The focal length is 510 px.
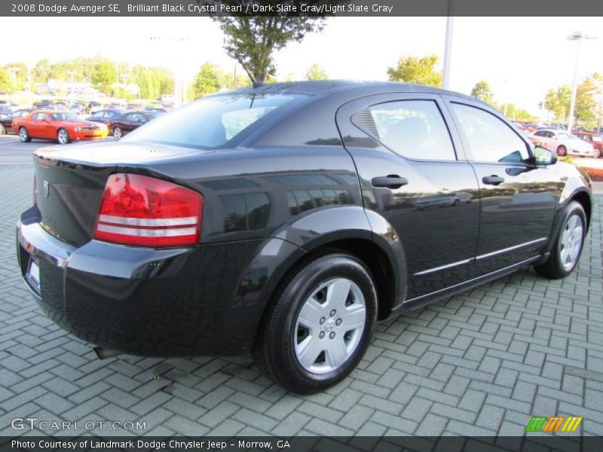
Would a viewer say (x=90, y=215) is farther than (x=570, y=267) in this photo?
No

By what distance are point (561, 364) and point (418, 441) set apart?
1325mm

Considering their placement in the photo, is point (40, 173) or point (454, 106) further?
point (454, 106)

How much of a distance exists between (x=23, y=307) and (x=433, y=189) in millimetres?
3130

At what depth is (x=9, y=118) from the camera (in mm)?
27734

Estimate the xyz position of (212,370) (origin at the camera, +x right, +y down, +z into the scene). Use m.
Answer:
(-0.52, 0.85, 3.02)

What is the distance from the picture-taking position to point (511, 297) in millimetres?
4332

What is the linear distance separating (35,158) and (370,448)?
2.36m

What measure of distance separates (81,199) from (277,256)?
96 cm

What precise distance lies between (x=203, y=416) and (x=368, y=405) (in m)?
0.85

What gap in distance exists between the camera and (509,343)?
3453mm

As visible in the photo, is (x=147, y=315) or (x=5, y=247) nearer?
(x=147, y=315)

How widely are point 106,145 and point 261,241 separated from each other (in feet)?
4.09

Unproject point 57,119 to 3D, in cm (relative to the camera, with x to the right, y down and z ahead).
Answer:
(-1042, -456, 2181)

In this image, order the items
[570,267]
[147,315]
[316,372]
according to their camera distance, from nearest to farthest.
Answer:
1. [147,315]
2. [316,372]
3. [570,267]

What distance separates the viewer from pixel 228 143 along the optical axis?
2623 mm

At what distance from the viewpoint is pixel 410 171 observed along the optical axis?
3.11 metres

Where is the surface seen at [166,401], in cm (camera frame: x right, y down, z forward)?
(-70, 92, 267)

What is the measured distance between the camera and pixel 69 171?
248 cm

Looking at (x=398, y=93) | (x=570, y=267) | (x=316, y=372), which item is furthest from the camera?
(x=570, y=267)

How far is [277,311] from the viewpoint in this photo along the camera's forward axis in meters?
2.48

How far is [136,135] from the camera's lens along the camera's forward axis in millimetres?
3279

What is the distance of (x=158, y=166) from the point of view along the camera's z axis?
7.23 ft
